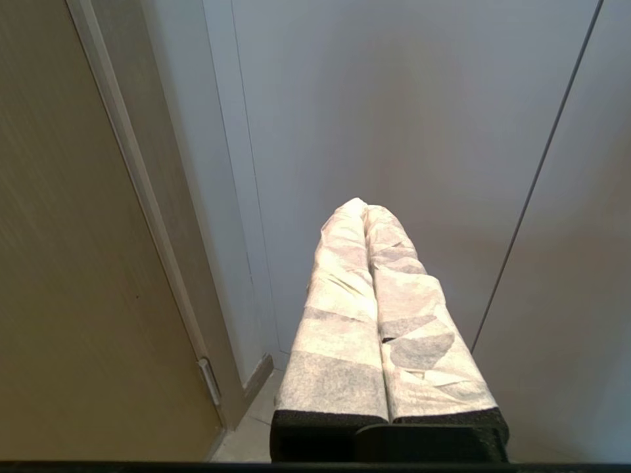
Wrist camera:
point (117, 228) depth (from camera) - 0.599 m
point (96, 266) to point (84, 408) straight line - 0.222 m
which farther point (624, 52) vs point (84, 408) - point (84, 408)
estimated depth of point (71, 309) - 0.563 m
